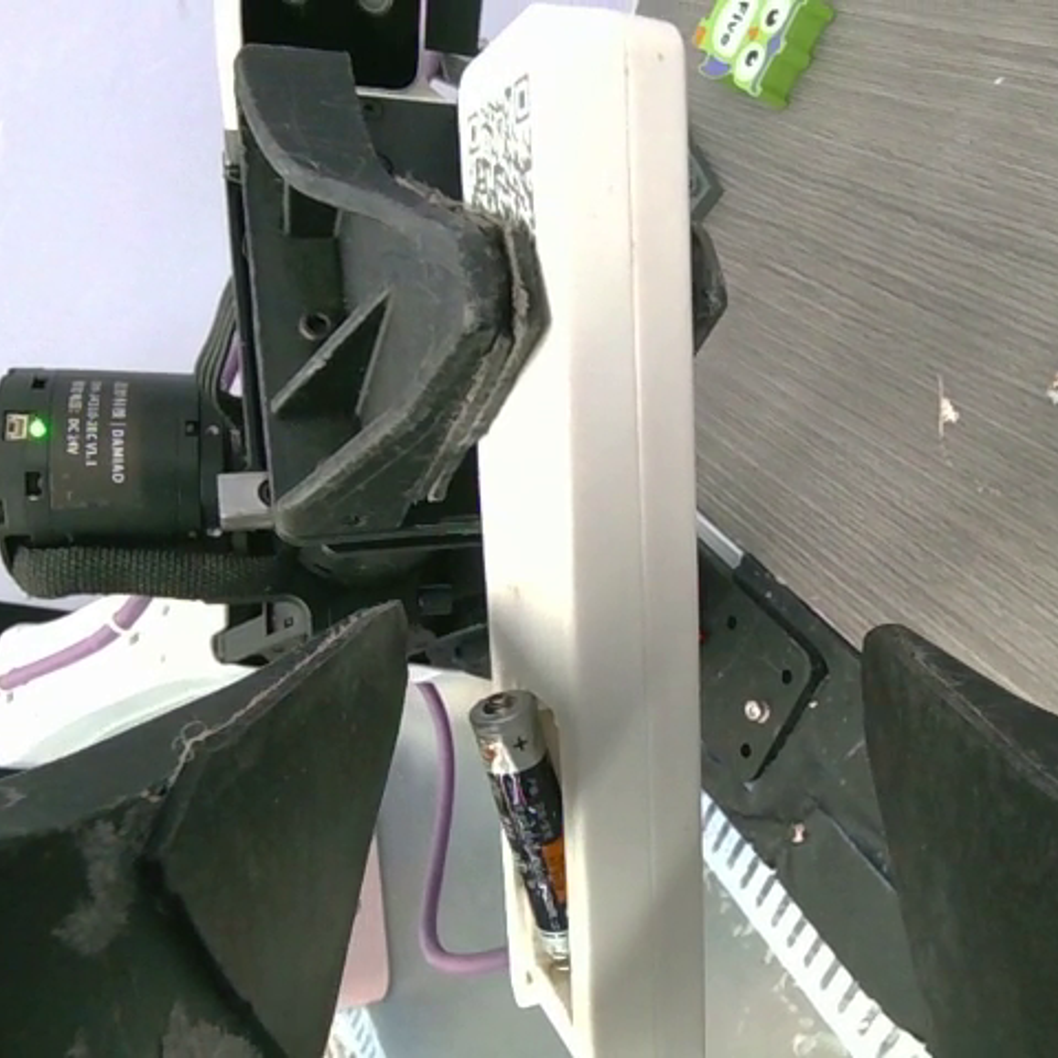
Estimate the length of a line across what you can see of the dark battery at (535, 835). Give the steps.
Real size ≈ 4.1 cm
Endpoints: (500, 692), (566, 957)
Apparent size = √((566 − 500)² + (957 − 692)²) = 273 px
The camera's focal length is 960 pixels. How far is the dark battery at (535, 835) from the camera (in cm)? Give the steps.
Depth = focal length × real size / apparent size = 960 × 4.1 / 273 = 14.4 cm
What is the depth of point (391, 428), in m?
0.135
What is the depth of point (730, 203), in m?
0.471
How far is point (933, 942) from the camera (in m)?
0.112
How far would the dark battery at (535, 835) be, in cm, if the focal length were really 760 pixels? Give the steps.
Depth = focal length × real size / apparent size = 760 × 4.1 / 273 = 11.4 cm
